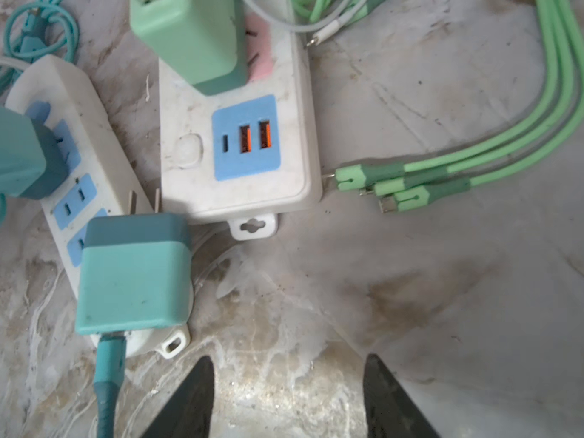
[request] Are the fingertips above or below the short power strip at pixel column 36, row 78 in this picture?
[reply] Below.
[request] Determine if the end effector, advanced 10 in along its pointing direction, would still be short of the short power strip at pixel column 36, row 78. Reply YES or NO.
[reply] NO.
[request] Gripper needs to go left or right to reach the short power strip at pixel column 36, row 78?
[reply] left
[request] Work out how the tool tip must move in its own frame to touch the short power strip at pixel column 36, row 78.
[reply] 6.7 in left; 3.0 in up; 5.6 in forward.
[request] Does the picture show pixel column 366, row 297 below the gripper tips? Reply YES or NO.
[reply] NO.
